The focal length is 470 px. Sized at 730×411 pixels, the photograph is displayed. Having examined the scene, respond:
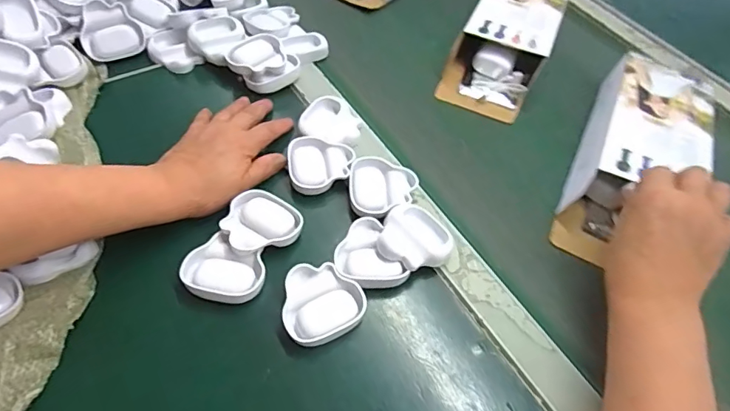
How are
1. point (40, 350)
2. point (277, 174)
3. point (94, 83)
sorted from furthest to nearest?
1. point (94, 83)
2. point (277, 174)
3. point (40, 350)

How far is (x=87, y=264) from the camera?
0.382 metres

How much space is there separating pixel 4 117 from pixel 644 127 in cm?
59.6

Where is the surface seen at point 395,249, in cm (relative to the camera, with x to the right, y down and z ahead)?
(2.5, 3.6, 38.6)

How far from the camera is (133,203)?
0.350 meters

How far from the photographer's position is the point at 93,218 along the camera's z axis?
1.097 ft

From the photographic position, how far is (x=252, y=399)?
332mm

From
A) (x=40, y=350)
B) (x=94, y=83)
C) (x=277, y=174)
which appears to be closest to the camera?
(x=40, y=350)

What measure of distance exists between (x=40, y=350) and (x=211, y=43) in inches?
13.62

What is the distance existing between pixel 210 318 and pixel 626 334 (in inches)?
11.86

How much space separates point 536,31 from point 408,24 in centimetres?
17.0

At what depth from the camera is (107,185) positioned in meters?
0.342

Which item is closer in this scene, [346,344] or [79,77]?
[346,344]

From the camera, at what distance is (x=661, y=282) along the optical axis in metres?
0.320

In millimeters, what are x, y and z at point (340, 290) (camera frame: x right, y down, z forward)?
(-19, 67, 373)

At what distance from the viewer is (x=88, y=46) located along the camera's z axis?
520 mm

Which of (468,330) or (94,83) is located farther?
(94,83)

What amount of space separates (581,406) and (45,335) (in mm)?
390

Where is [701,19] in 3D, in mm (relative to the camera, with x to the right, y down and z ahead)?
(469, -259, 652)

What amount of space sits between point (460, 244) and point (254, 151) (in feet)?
0.674

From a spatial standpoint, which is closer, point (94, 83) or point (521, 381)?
point (521, 381)

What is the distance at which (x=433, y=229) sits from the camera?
0.403 meters

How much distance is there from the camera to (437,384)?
34.6 centimetres
